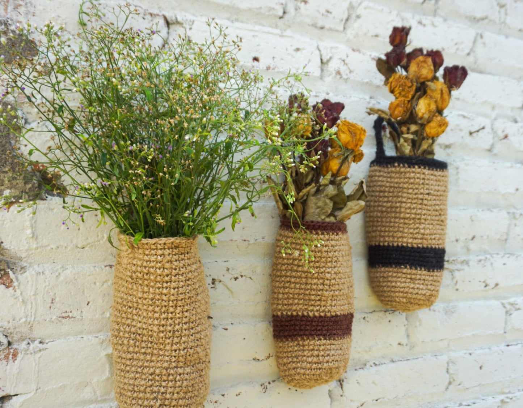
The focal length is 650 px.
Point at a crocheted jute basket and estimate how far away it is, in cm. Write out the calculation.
Pixel: (406, 227)
Edge pixels: (382, 119), (409, 310)
Apparent size = √((409 - 382)² + (310 - 119)²) = 193 px
True size ≈ 28.1 cm
Distance from the camera = focal length × true size / apparent size = 650 × 28.1 / 193 = 94.6 cm
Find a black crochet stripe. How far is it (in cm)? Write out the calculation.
Pixel: (406, 256)
Edge pixels: (368, 254), (444, 259)
Apparent size = √((444 - 368)² + (259 - 254)²) = 76 px
True size ≈ 10.9 cm
Distance from the camera = focal length × true size / apparent size = 650 × 10.9 / 76 = 93.2 cm
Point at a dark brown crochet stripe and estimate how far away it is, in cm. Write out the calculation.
Pixel: (312, 326)
Edge pixels: (272, 326), (352, 325)
Apparent size = √((352 - 272)² + (326 - 325)²) = 80 px
True size ≈ 10.6 cm
Distance from the camera = focal length × true size / apparent size = 650 × 10.6 / 80 = 86.1 cm
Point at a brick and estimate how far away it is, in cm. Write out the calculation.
Pixel: (265, 46)
Edge pixels: (182, 22), (320, 63)
Apparent size = √((320 - 182)² + (63 - 22)²) = 144 px
True size ≈ 20.8 cm
Distance from the camera = focal length × true size / apparent size = 650 × 20.8 / 144 = 93.9 cm
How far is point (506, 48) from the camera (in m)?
1.117
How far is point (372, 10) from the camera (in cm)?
100.8
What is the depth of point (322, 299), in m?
0.863
